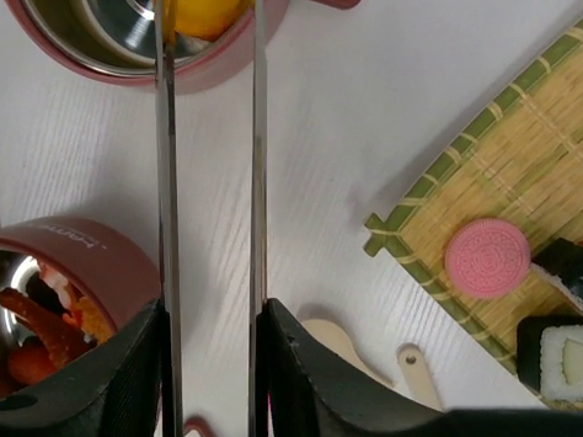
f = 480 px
the pink disc near [488, 255] L/R = Right
fingertips to the pink disc near [488, 255] along approach axis = 0.079 metres
